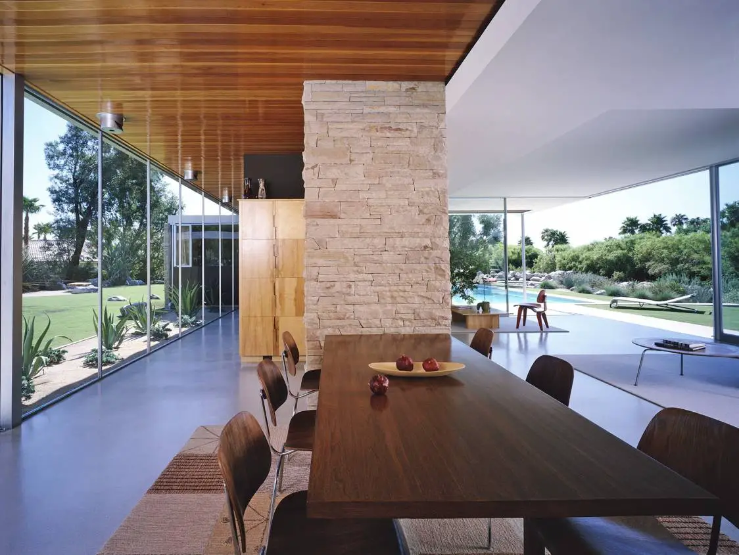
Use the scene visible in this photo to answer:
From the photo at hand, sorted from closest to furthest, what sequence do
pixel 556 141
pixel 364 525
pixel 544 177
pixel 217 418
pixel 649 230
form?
pixel 364 525 < pixel 217 418 < pixel 556 141 < pixel 544 177 < pixel 649 230

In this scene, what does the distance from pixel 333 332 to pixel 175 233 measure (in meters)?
4.84

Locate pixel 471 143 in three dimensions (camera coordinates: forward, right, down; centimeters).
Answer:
(609, 130, -172)

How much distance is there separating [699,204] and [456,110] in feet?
20.1

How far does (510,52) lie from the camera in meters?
3.30

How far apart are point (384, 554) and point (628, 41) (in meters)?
3.51

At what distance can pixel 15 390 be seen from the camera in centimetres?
381

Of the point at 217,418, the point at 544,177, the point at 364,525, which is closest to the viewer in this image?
the point at 364,525

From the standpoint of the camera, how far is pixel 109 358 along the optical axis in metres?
5.70

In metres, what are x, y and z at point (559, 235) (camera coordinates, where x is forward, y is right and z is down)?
(14.48, 5.80, -1.28)

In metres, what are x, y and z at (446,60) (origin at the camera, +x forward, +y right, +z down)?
(3.77, 0.61, -1.73)

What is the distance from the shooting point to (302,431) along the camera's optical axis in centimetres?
243

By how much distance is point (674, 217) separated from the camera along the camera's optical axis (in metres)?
9.47

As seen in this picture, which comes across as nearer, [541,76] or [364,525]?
[364,525]

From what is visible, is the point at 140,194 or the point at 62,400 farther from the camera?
the point at 140,194

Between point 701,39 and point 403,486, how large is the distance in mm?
3774

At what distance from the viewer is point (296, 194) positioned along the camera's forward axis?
670 cm

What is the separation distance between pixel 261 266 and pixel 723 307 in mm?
7413

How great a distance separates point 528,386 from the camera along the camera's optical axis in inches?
80.2

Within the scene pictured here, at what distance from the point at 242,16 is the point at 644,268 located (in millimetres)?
11512

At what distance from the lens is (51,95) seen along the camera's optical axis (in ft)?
14.2

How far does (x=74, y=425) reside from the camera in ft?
12.5

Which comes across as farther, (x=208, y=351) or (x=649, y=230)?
(x=649, y=230)
